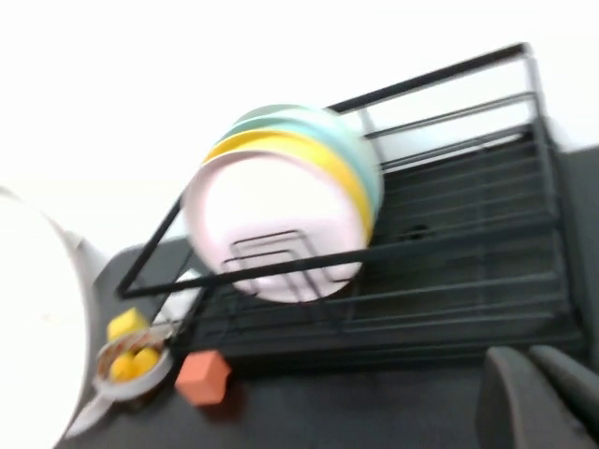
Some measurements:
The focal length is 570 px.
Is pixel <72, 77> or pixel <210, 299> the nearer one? Pixel <210, 299> is closest.
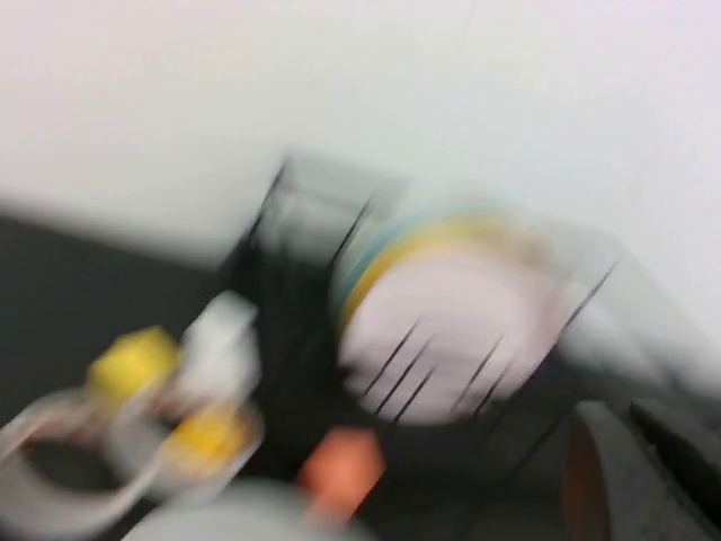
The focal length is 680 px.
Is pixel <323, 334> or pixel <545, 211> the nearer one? Pixel <323, 334> is closest.
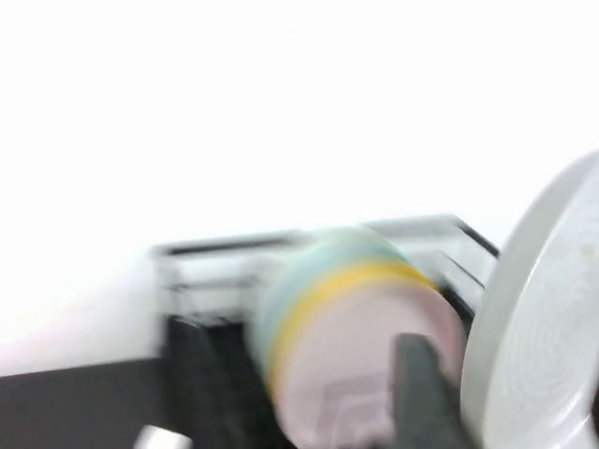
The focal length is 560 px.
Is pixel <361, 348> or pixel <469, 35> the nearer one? Pixel <361, 348> is closest.
